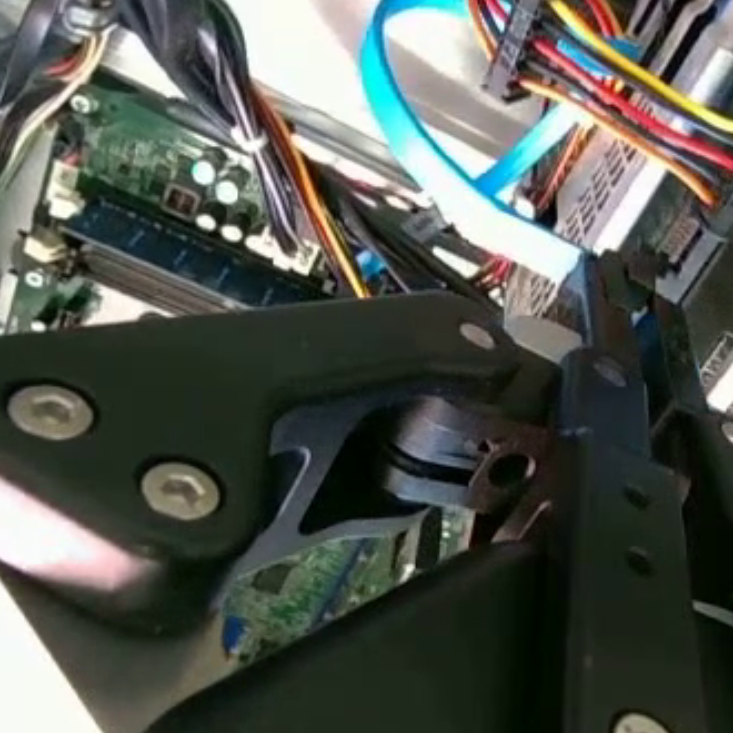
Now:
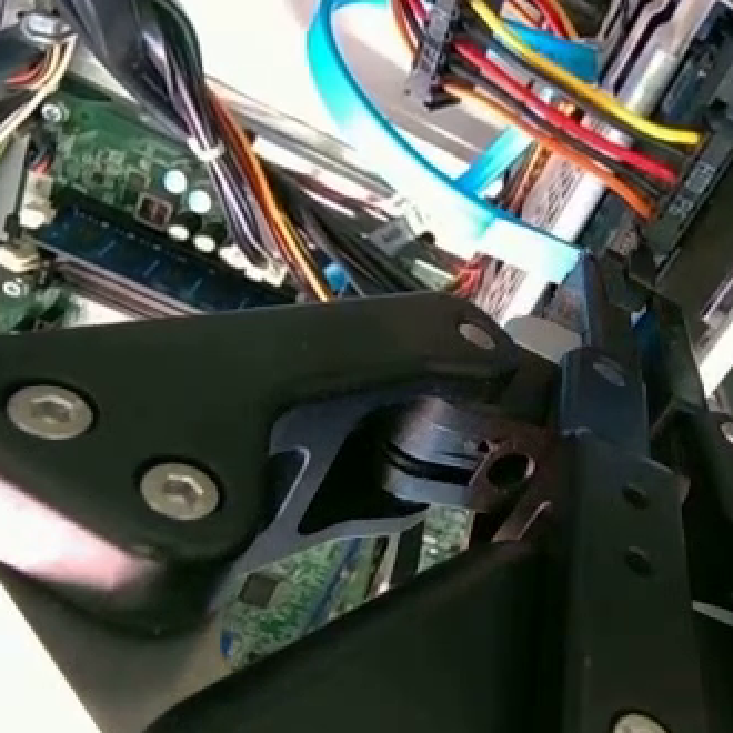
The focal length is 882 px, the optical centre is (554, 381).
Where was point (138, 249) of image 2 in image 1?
[166, 239]
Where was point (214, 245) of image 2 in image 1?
[241, 234]
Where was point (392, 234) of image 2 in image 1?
[423, 223]
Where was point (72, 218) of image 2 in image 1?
[100, 209]
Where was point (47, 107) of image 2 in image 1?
[77, 99]
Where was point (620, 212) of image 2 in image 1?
[677, 199]
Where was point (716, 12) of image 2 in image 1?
out of view
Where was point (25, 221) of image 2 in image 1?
[55, 211]
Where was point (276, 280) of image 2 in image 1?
[304, 269]
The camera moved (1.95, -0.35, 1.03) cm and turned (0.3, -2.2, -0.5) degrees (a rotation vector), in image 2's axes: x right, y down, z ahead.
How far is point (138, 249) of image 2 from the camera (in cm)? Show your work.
In image 1: (166, 239)
Lens distortion: small
Corrected for the turn = (166, 239) rotated by (-0.3, 2.2, 0.5) degrees = (207, 243)
Parallax in x = 207 - 138 = 69 px
Pixels from centre = 207 - 554 = -347 px
Depth = (focal length * move right - pixels from centre * move ahead) / parallax = (882 * 1.95 - (-347) * 1.03) / 69 = (1719.9 - (-357.41)) / 69 = 2077.31 / 69 = 30.1 cm
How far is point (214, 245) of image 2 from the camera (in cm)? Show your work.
In image 1: (241, 234)
Lens distortion: small
Corrected for the turn = (241, 234) rotated by (-0.3, 2.2, 0.5) degrees = (280, 238)
Parallax in x = 280 - 214 = 66 px
Pixels from centre = 280 - 554 = -274 px
Depth = (focal length * move right - pixels from centre * move ahead) / parallax = (882 * 1.95 - (-274) * 1.03) / 66 = (1719.9 - (-282.22)) / 66 = 2002.12 / 66 = 30.3 cm
